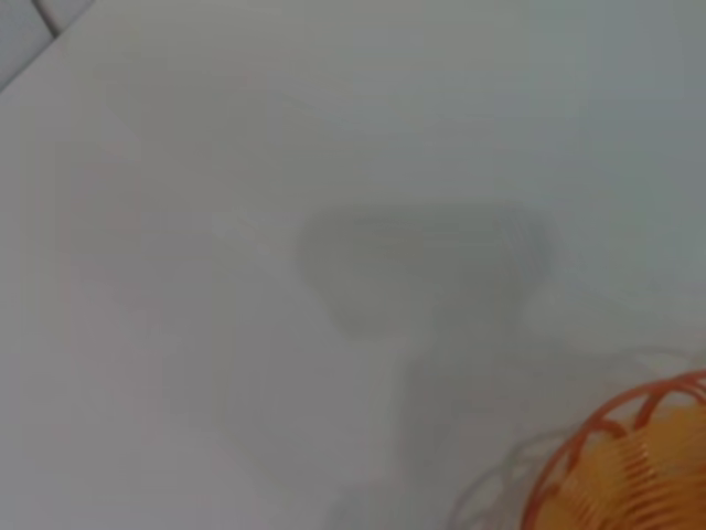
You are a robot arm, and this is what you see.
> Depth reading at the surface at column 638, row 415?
10.0 in.
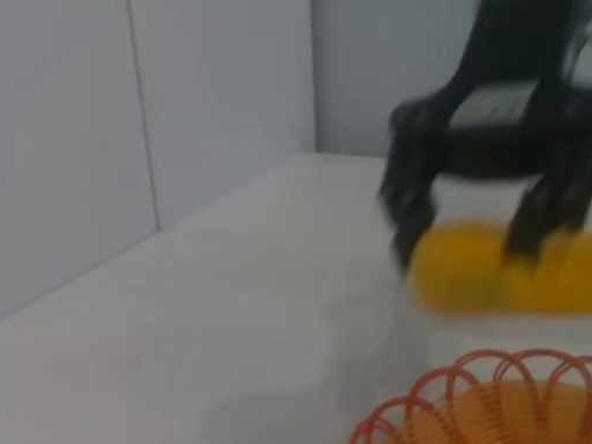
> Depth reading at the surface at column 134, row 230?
26.9 in.
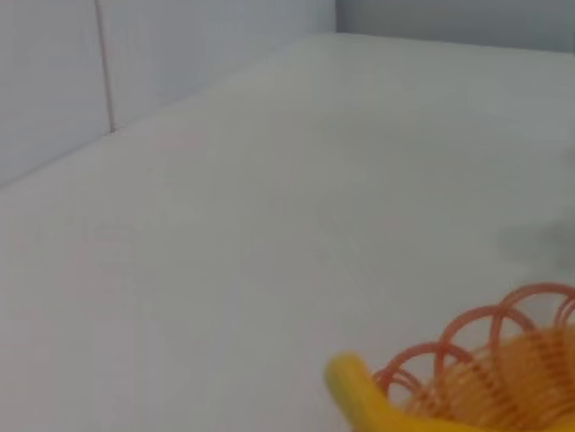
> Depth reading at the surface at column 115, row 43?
28.3 in.
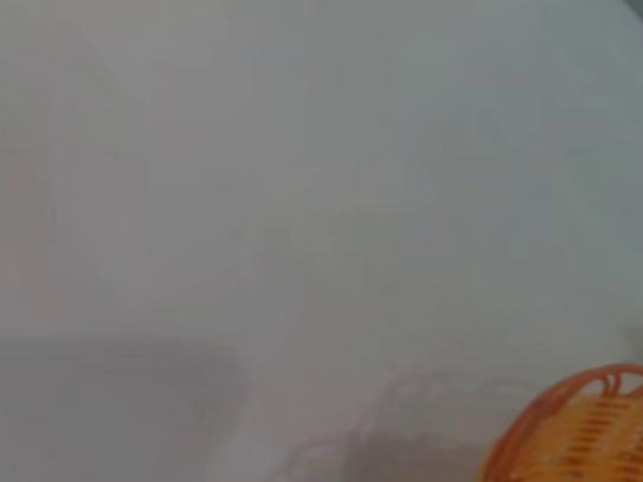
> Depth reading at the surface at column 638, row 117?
23.9 in.
